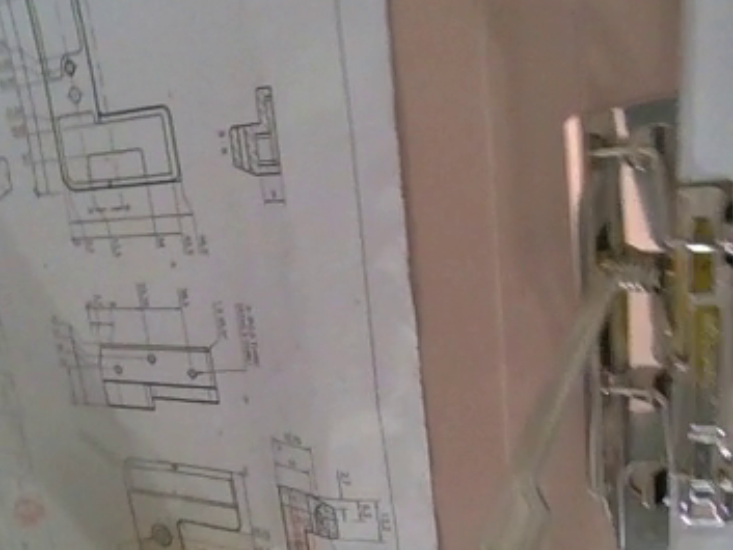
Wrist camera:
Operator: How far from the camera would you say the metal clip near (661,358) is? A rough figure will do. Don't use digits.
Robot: Seven inches
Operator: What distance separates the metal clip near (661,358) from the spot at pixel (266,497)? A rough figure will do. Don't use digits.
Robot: Five inches
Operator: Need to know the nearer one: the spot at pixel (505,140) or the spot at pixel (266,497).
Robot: The spot at pixel (505,140)
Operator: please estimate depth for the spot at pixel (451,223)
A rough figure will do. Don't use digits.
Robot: Seven inches
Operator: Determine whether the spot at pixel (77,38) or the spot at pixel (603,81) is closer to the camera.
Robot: The spot at pixel (603,81)
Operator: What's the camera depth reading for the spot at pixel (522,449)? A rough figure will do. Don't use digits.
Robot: Seven inches
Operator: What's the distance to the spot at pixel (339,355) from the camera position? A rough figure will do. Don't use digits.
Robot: Eight inches
